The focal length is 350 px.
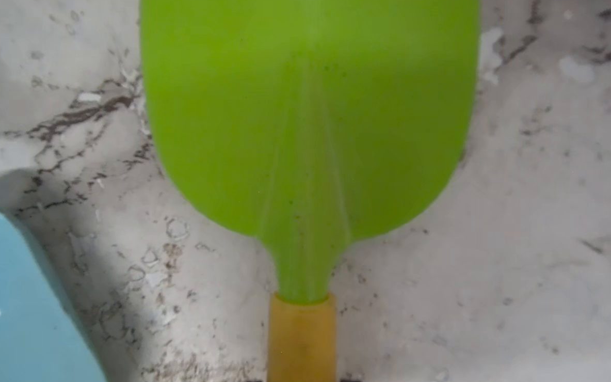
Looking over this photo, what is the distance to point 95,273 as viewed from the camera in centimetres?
10.2

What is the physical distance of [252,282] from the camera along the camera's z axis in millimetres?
102

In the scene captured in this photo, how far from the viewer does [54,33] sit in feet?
0.303

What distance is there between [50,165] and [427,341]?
12.1cm

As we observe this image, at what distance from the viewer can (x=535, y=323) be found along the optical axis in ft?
0.347

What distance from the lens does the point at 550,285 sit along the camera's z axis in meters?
0.104

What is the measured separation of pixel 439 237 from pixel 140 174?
0.088 metres

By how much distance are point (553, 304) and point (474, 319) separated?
0.077 ft

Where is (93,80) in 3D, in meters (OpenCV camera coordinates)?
(-0.058, -0.028, 0.094)

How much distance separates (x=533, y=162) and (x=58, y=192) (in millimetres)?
135

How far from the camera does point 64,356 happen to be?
0.309 feet

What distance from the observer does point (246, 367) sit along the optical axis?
0.106 metres

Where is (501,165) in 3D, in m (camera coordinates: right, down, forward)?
(0.054, -0.006, 0.099)

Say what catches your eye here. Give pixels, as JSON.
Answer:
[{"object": "lime-green plastic shovel", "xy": [309, 62]}]

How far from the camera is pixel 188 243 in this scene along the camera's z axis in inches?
3.96
